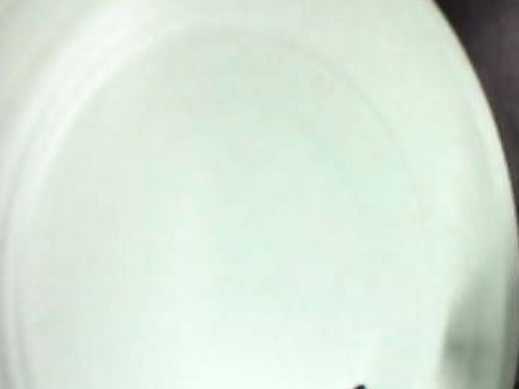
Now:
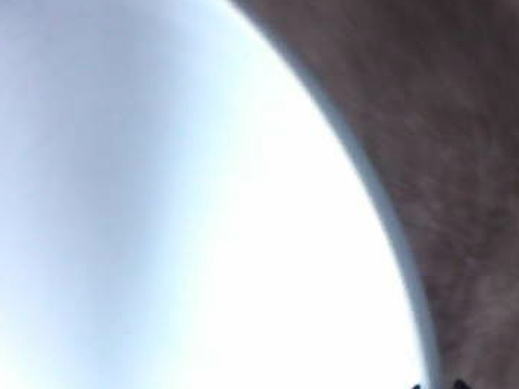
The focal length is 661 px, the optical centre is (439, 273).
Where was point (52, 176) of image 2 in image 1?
out of view
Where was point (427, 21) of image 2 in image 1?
out of view
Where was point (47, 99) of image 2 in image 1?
out of view
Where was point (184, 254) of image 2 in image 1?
out of view
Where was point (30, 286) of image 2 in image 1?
out of view
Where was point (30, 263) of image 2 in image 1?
out of view
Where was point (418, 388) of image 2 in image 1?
on the gripper
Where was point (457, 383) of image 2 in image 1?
on the gripper
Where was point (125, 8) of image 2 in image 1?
out of view
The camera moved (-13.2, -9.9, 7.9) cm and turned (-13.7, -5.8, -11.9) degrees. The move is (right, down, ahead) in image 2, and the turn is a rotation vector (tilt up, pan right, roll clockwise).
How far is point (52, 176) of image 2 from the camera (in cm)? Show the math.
In image 1: out of view, so can't triangulate
Estimated depth: about 17.5 cm
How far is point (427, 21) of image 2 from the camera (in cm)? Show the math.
In image 1: out of view, so can't triangulate
Estimated depth: about 15.6 cm
